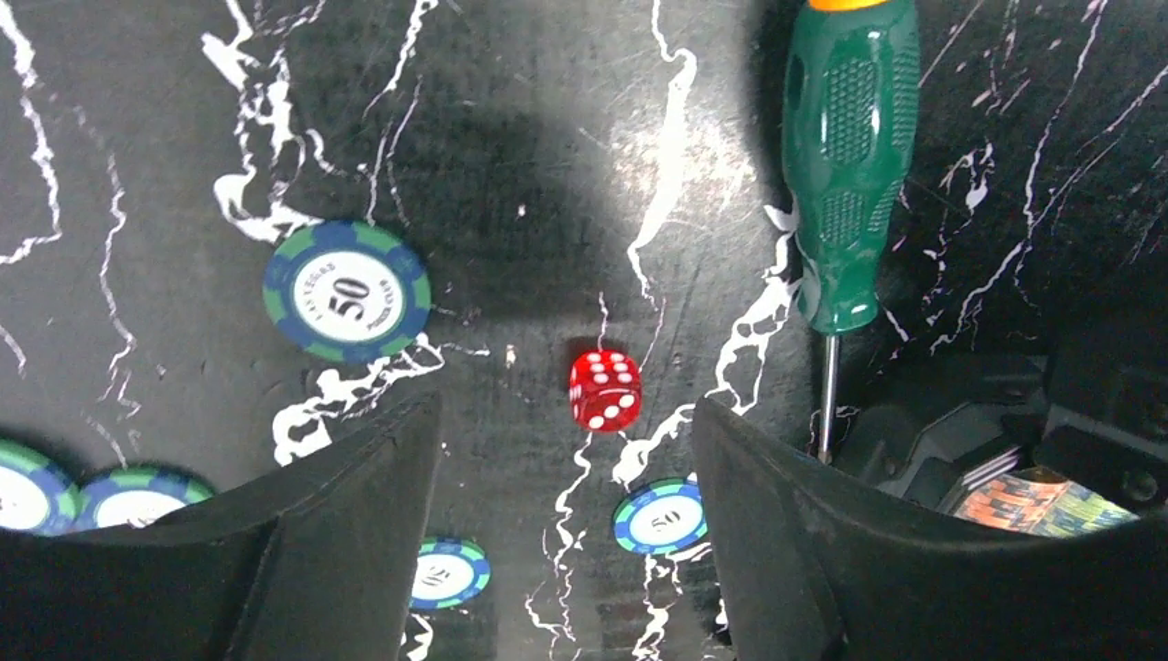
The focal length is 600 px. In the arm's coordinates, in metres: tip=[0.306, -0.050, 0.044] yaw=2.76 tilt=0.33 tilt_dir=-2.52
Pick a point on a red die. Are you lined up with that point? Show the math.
Red die: pixel (606, 375)
Going straight down, the gripper lands at: (548, 346)
Gap right in the picture ≈ 0.014 m
Gap up in the picture ≈ -0.004 m
Picture right, in the arm's axes = (cos(yaw), sin(yaw)) = (cos(2.76), sin(2.76)) = (-0.928, 0.372)
Picture up, in the arm's axes = (-sin(yaw), cos(yaw)) = (-0.372, -0.928)
Move = gap right × picture right + gap up × picture up = 0.014 × (-0.928, 0.372) + (-0.004) × (-0.372, -0.928) = (-0.012, 0.009) m
Goal = tip + move = (0.306, -0.050) + (-0.012, 0.009) = (0.294, -0.041) m
Length of the move = √((-0.012)² + 0.009²) = 0.015 m
Lined up (within 0.02 m)? 0.015 < 0.02, so yes
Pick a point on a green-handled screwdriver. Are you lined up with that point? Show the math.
Green-handled screwdriver: pixel (853, 65)
Going straight down, the gripper lands at: (548, 346)
Gap right in the picture ≈ 0.058 m
Gap up in the picture ≈ 0.077 m
Picture right, in the arm's axes = (cos(yaw), sin(yaw)) = (cos(2.76), sin(2.76)) = (-0.928, 0.372)
Picture up, in the arm's axes = (-sin(yaw), cos(yaw)) = (-0.372, -0.928)
Move = gap right × picture right + gap up × picture up = 0.058 × (-0.928, 0.372) + 0.077 × (-0.372, -0.928) = (-0.082, -0.050) m
Goal = tip + move = (0.306, -0.050) + (-0.082, -0.050) = (0.224, -0.100) m
Length of the move = √((-0.082)² + (-0.050)²) = 0.096 m
Lined up (within 0.02 m)? 0.096 ≥ 0.02, so no
